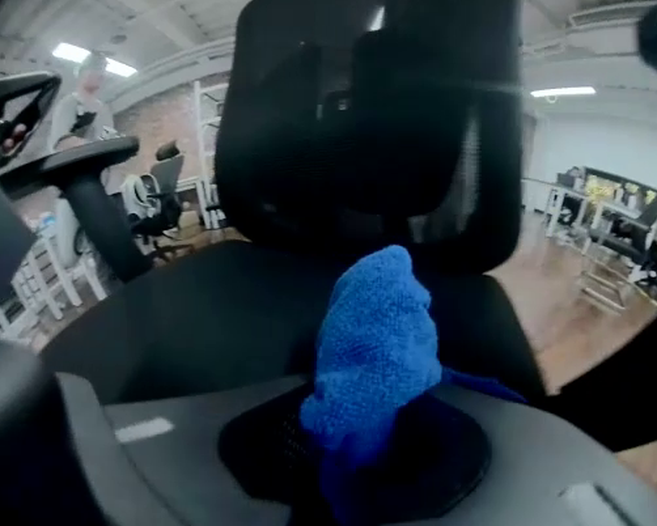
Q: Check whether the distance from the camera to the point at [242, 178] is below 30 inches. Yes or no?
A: Yes.
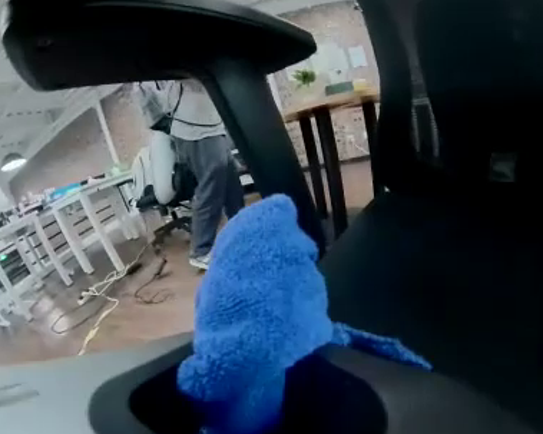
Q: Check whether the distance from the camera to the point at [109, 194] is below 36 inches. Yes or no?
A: No.
